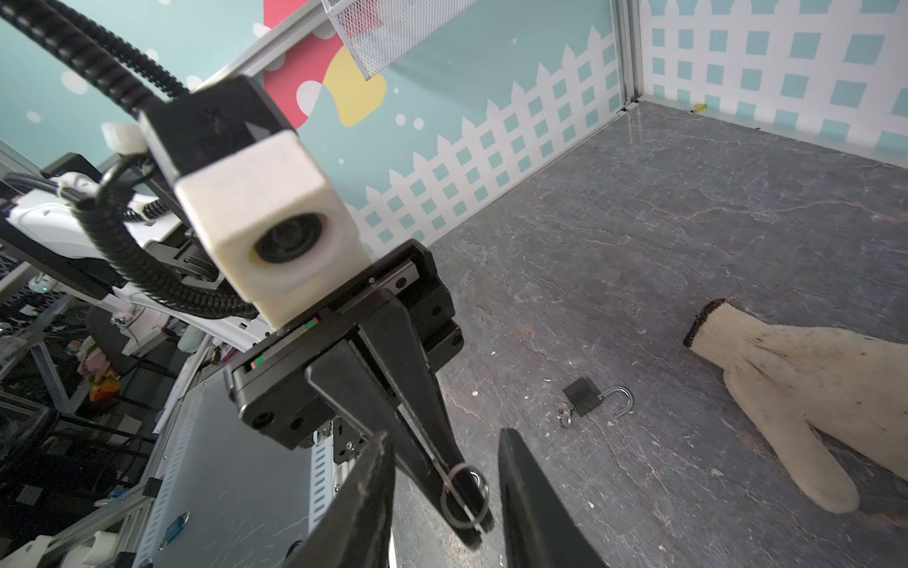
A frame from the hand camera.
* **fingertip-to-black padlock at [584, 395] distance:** 13 inches
